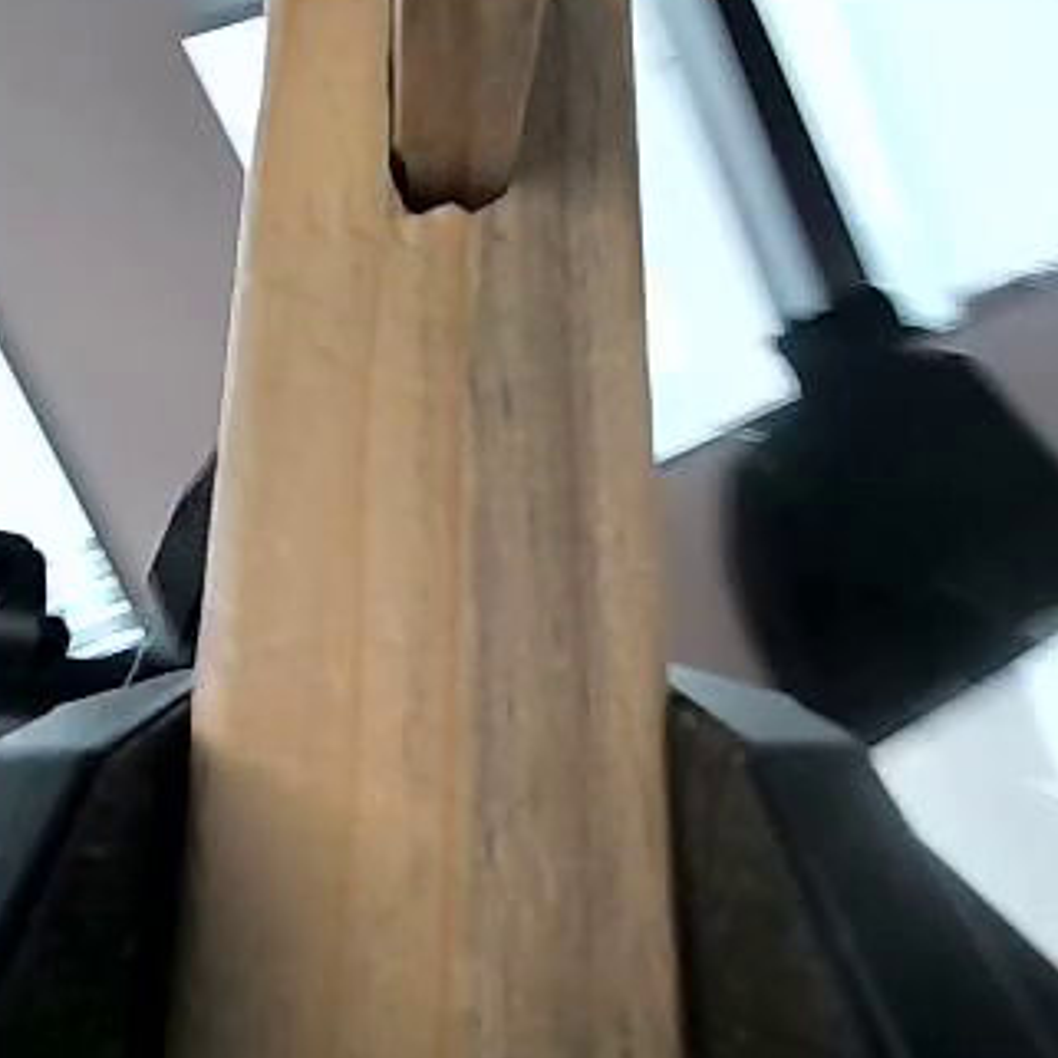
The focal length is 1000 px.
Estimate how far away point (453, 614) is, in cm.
8.2
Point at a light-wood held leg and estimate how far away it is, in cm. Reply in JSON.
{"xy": [433, 387], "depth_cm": 8.9}
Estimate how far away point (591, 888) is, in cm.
7.6
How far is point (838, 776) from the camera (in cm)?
6.9
